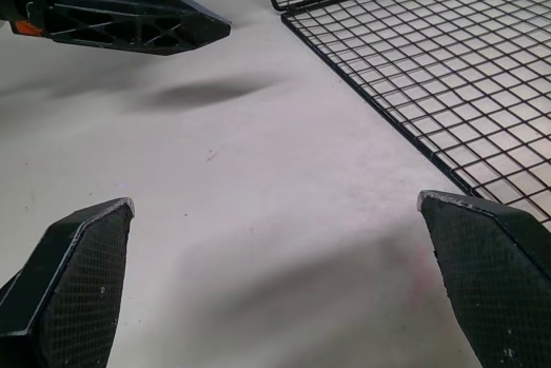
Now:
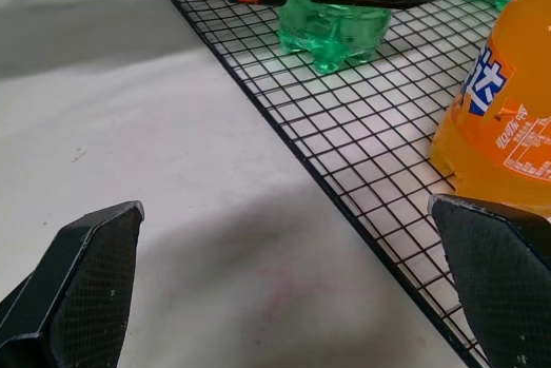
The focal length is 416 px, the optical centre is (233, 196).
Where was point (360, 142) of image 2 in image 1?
[490, 138]
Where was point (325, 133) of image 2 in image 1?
[449, 130]
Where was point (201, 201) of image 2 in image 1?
[330, 196]
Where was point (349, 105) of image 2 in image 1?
[473, 104]
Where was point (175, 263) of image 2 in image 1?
[310, 250]
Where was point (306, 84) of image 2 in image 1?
[423, 87]
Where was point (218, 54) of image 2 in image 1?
[332, 64]
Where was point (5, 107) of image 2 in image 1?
[143, 120]
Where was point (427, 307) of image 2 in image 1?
out of view
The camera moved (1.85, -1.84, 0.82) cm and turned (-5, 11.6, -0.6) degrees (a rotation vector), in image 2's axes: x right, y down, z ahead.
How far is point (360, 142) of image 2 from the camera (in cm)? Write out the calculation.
Match in image 1: (490, 138)
Lens distortion: small
Corrected for the turn = (490, 138) rotated by (5, -11.6, 0.6) degrees = (389, 110)
Disparity in y = 110 - 142 = -32 px
Pixels from centre = 110 - 196 = -86 px
Depth = (focal length * move down - pixels from centre * move ahead) / disparity = (416 * (-1.84) - (-86) * 0.82) / (-32) = (-765.44 - (-70.52)) / (-32) = -694.92 / (-32) = 21.7 cm
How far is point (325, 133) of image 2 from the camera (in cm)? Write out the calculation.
Match in image 1: (449, 130)
Lens distortion: small
Corrected for the turn = (449, 130) rotated by (5, -11.6, 0.6) degrees = (354, 101)
Disparity in y = 101 - 133 = -32 px
Pixels from centre = 101 - 196 = -95 px
Depth = (focal length * move down - pixels from centre * move ahead) / disparity = (416 * (-1.84) - (-95) * 0.82) / (-32) = (-765.44 - (-77.9)) / (-32) = -687.54 / (-32) = 21.5 cm
